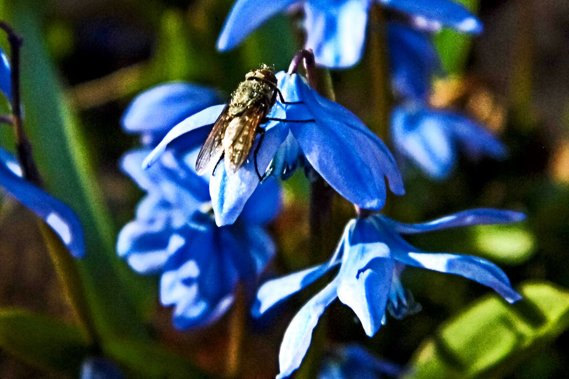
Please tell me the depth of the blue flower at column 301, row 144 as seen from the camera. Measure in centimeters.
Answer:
It's 8.5 centimeters away.
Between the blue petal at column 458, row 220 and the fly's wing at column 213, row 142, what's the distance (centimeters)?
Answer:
They're about 2.4 centimeters apart.
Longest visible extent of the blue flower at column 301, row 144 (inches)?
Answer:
It's 0.8 inches long.
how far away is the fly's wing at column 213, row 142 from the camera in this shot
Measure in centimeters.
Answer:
Somewhere near 9.1 centimeters.
